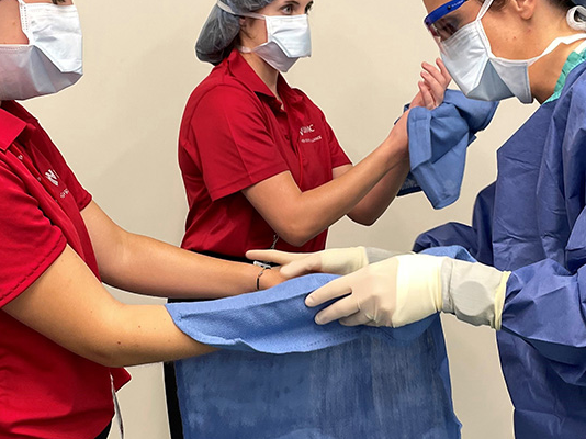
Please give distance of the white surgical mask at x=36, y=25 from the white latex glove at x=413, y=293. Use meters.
The segment joining the white surgical mask at x=36, y=25 and the white latex glove at x=413, y=293 has a length of 0.58 m.
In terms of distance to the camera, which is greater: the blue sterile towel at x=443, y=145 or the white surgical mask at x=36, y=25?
Of the two, the blue sterile towel at x=443, y=145 and the white surgical mask at x=36, y=25, the farther is the blue sterile towel.
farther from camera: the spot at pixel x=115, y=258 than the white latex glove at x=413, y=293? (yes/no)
yes
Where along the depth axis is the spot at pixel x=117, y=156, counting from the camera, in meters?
The distance between the lens and the spot at pixel x=117, y=156 is 2.57 m.
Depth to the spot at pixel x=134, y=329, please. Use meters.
In this image, the depth of the spot at pixel x=134, y=329 is roughly 1.49 m.
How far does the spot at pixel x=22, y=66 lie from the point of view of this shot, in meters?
The distance from the camera to the spot at pixel x=22, y=66 is 1.54 m.
